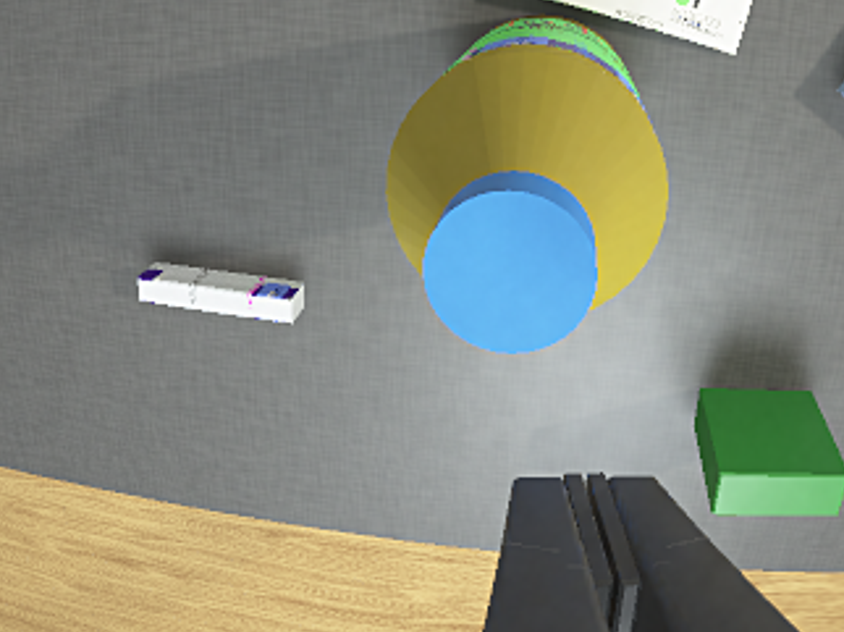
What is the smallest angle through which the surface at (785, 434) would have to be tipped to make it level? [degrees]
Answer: 90
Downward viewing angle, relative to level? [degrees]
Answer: 63
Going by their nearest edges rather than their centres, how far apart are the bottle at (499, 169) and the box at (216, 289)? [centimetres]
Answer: 8
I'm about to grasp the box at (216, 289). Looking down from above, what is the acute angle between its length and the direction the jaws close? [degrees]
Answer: 3
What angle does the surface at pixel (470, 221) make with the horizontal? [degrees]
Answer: 1
